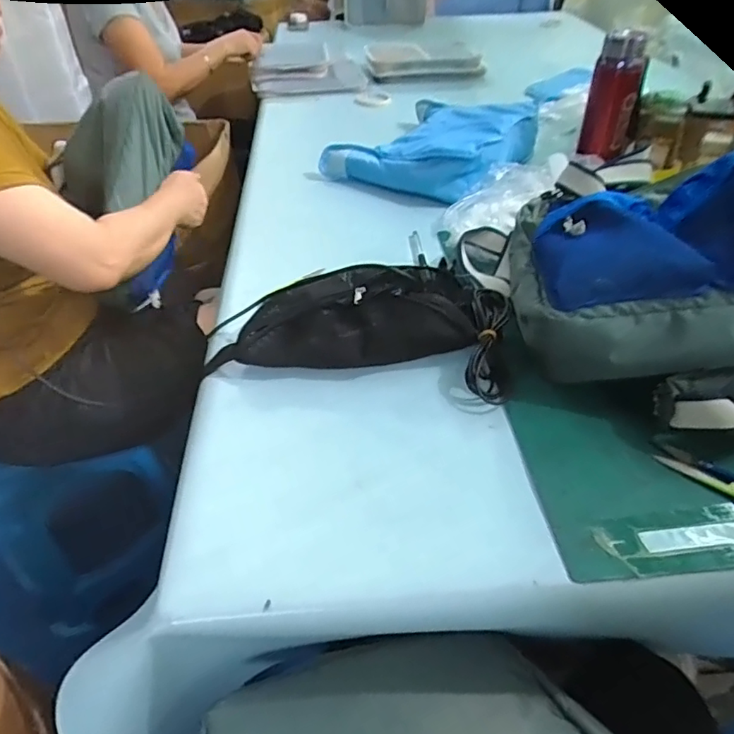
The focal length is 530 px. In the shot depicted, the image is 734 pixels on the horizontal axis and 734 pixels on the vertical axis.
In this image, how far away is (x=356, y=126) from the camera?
124.3cm

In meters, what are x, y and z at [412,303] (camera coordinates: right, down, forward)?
(0.051, -0.072, 0.600)

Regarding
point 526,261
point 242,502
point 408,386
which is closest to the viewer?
point 242,502

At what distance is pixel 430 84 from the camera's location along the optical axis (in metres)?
1.49

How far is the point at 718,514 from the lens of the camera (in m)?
0.47

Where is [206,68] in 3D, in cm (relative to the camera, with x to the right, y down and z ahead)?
(-42.8, -79.6, 142.5)

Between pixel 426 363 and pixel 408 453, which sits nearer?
pixel 408 453

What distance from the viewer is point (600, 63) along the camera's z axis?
89.4cm

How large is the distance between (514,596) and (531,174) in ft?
2.43

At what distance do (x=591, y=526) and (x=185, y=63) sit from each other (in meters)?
1.45

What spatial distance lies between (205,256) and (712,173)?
1.00m

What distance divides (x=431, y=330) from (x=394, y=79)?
3.736 ft

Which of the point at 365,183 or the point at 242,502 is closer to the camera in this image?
the point at 242,502

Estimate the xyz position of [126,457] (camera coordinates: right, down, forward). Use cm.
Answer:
(-44.3, 16.7, 98.4)

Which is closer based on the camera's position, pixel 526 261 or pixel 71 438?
pixel 526 261

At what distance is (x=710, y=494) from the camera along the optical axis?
48.5 cm

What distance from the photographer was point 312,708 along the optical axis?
0.47 m

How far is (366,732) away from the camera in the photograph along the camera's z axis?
452mm

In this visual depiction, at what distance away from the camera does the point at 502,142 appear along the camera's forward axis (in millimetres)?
904

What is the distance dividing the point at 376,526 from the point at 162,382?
1.494 feet

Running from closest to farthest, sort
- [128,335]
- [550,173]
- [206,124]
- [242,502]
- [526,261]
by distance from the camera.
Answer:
[242,502] → [526,261] → [128,335] → [550,173] → [206,124]

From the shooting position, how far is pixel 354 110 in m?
1.32

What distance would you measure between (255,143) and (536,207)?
2.388 feet
